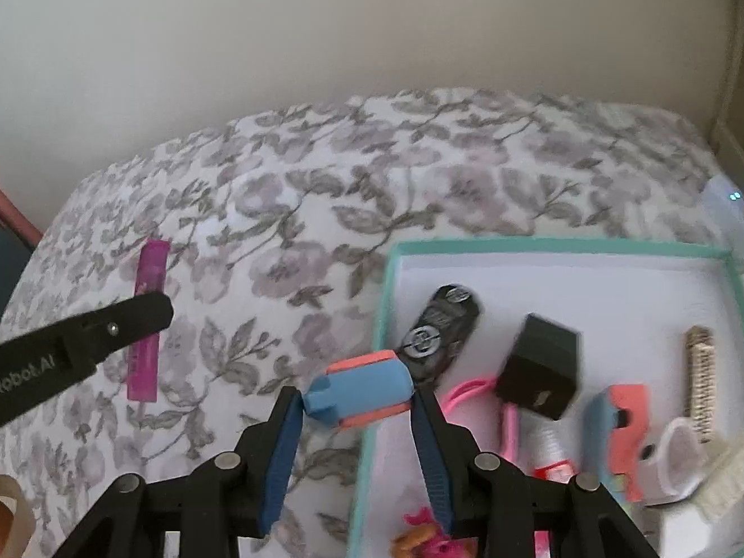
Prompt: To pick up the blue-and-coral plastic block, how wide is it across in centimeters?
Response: 2.4

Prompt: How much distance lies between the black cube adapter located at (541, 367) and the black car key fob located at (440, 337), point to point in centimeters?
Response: 6.1

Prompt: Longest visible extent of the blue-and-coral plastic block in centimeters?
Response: 3.8

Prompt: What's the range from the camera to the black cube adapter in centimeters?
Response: 14.7

